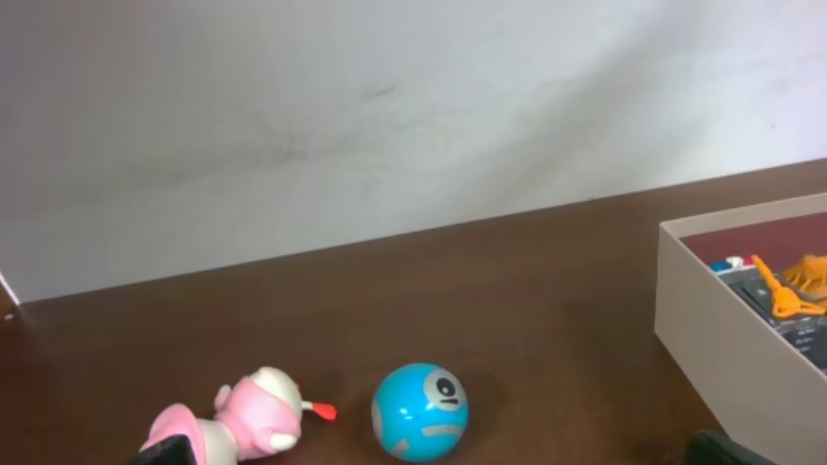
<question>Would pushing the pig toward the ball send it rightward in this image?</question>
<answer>Yes</answer>
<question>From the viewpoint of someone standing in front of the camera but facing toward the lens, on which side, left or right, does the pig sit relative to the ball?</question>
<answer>Right</answer>
